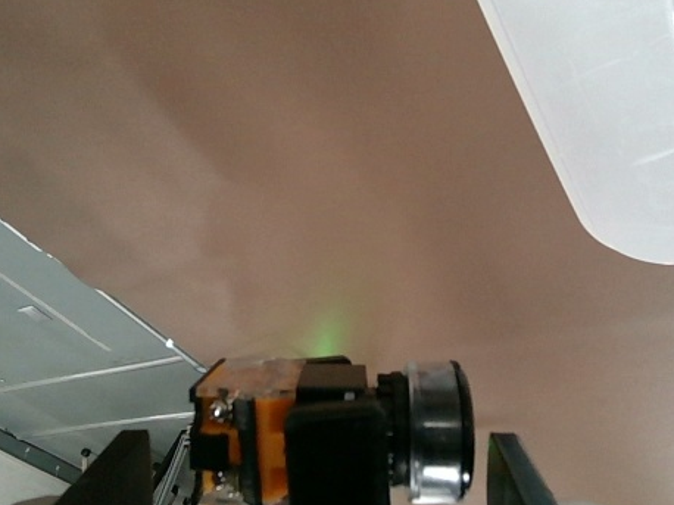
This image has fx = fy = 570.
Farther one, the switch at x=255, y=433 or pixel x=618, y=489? Looks like pixel x=618, y=489.
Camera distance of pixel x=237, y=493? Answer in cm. About 18.9 cm from the camera.
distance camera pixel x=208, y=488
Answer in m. Depth: 0.198 m.
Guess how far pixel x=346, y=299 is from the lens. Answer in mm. About 695 mm.
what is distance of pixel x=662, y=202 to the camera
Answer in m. 0.301 m, roughly.
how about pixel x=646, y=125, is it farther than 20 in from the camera No
